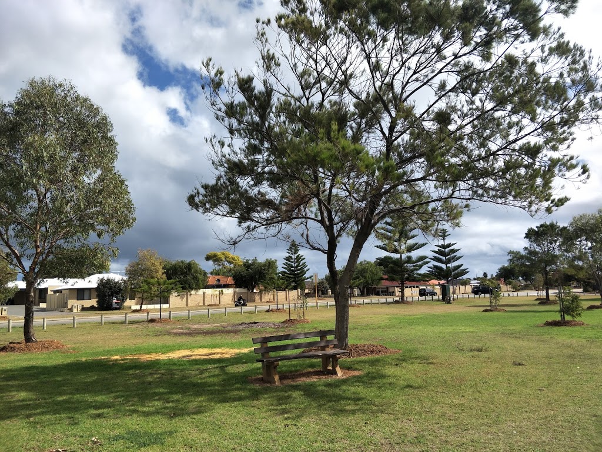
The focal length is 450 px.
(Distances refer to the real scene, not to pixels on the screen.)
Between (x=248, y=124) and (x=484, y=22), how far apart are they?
4.90m

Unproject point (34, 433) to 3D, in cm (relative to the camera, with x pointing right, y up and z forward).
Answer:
(-291, -226, 491)

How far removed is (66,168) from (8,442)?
29.9 ft

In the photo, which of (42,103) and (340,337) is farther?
(42,103)

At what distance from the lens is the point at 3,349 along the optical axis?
12.5m

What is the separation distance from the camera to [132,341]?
617 inches

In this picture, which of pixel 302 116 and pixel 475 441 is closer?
pixel 475 441

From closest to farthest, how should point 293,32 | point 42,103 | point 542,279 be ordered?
1. point 293,32
2. point 42,103
3. point 542,279

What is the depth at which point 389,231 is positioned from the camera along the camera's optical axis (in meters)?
11.3

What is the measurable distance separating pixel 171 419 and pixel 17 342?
403 inches

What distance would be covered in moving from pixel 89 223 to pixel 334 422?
33.8ft

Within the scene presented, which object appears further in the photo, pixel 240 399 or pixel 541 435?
pixel 240 399

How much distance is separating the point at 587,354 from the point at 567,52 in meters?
6.22

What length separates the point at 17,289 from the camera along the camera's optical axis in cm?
2956

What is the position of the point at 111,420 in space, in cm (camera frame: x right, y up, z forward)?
(-225, -231, 536)

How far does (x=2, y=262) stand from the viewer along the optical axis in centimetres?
2370

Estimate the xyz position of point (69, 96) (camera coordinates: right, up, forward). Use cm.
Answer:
(-664, 370, 1293)

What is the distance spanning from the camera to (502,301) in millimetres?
44188

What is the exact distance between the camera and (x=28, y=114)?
1227 centimetres

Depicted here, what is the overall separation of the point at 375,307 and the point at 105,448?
36681 millimetres

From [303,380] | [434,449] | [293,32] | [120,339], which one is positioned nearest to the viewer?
[434,449]

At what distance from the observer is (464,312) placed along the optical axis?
28.0 metres

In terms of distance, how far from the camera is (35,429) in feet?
16.5
